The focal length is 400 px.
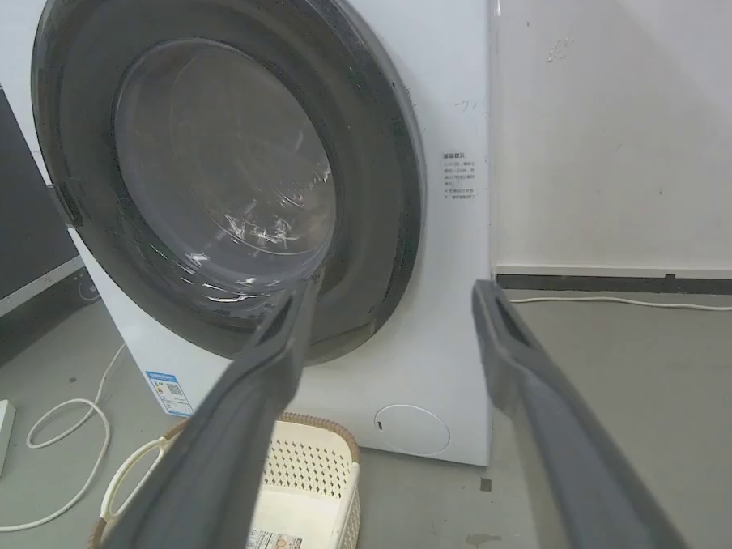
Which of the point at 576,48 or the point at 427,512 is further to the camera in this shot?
the point at 576,48

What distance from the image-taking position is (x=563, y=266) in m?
0.944

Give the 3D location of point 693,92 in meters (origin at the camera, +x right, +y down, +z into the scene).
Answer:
(0.623, -0.346, 0.701)

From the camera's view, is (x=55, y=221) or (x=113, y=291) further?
(x=55, y=221)

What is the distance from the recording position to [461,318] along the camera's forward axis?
0.463 metres

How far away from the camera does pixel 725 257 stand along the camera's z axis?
32.47 inches

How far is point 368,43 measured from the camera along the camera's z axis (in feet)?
1.046

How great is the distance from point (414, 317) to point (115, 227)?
16.35 inches

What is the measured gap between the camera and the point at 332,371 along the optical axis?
1.893ft

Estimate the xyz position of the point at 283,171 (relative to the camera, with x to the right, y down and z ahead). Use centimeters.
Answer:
(-10.0, -12.5, 48.3)

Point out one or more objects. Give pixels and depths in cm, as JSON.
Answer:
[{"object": "door", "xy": [224, 174], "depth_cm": 51.5}]

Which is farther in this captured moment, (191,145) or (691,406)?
(691,406)

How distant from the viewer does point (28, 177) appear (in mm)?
1086

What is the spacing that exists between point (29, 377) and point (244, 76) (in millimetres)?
1068

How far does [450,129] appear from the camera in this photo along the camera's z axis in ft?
1.185

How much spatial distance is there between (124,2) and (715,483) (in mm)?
940

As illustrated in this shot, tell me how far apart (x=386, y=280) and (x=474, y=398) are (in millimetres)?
230

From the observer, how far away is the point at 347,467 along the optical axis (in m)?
0.558
